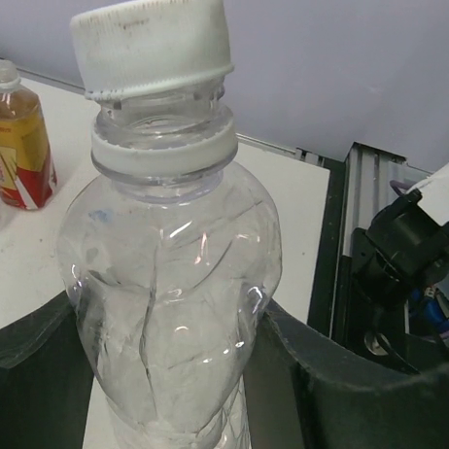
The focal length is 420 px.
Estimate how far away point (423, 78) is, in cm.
61.8
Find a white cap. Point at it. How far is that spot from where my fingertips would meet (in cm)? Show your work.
Where the fingertips would meet: at (169, 286), depth ≈ 14.9 cm
White cap: at (151, 44), depth ≈ 6.7 cm
Forward = object depth − fingertip depth = 6.7 − 14.9 = -8.2 cm
Right of the fingertips ≈ 0.0 cm
Down from the fingertips ≈ -4.8 cm
Total distance = √(forward² + right² + down²) = √((-8.2)² + 0.0² + (-4.8)²) = 9.5 cm
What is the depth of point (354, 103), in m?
0.676
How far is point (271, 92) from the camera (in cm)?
70.5
